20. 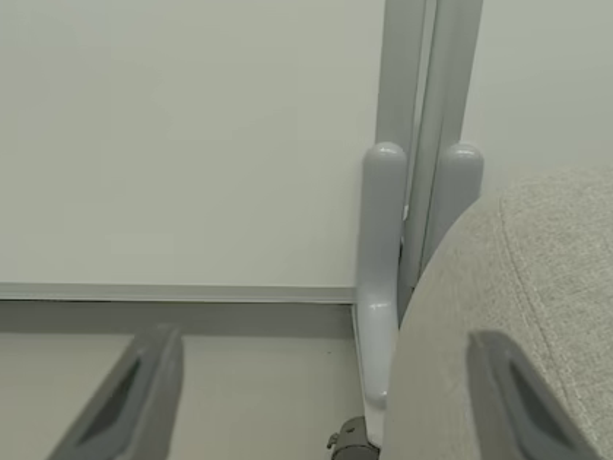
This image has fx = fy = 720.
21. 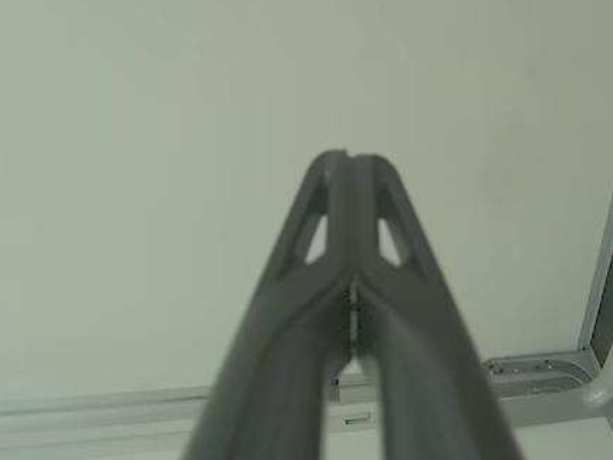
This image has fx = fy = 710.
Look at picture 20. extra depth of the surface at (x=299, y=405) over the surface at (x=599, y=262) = 15 in.
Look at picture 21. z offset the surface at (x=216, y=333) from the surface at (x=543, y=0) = 13 in.
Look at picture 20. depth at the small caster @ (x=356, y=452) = 23 in.
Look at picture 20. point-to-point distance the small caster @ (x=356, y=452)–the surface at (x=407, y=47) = 13 in.
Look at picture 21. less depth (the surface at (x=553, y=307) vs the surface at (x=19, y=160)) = The surface at (x=19, y=160).
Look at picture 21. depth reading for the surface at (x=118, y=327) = 42 in.
